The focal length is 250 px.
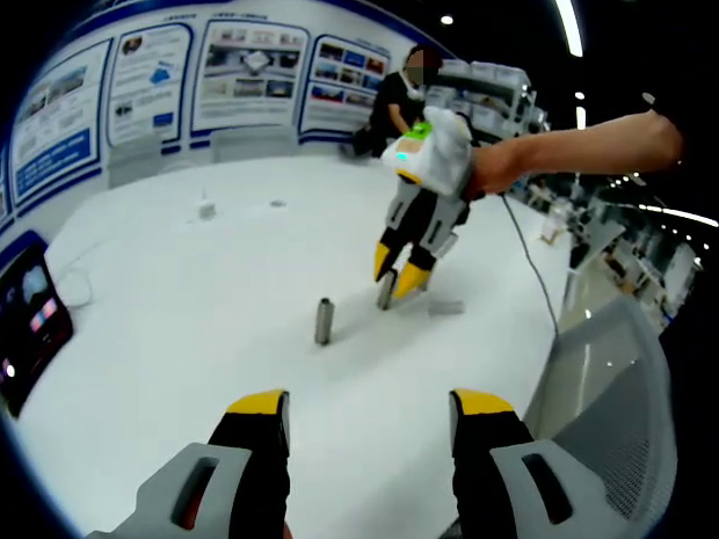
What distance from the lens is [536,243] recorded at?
2.324 feet

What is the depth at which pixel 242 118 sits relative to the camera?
1.643 meters

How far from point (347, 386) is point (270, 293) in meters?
0.154

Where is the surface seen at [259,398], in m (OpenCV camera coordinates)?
(-0.041, 0.051, 0.083)

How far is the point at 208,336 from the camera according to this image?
222 millimetres

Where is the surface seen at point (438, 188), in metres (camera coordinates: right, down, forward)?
(0.072, -0.074, 0.208)

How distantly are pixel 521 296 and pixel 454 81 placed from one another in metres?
2.789

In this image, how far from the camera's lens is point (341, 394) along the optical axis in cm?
20.4

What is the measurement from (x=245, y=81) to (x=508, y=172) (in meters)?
2.192

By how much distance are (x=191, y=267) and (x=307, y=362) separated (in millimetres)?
234

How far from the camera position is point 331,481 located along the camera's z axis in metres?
0.135

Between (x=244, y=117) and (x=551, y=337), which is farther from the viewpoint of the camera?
(x=244, y=117)

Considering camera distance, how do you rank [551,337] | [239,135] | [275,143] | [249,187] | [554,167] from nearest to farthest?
[554,167], [551,337], [249,187], [239,135], [275,143]

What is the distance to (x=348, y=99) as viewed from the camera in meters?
2.134

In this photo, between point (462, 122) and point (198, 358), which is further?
point (198, 358)

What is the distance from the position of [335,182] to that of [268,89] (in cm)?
169.2

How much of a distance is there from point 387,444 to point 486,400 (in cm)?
12.9

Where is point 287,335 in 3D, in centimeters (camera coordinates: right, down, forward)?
(-7.8, 7.0, 24.9)

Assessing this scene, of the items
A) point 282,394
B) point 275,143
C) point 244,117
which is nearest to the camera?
point 282,394

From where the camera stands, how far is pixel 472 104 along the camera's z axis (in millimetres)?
1972

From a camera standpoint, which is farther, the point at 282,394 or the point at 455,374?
the point at 455,374

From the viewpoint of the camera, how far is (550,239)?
74.8 centimetres

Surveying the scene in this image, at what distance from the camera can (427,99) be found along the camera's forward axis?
90.39 inches
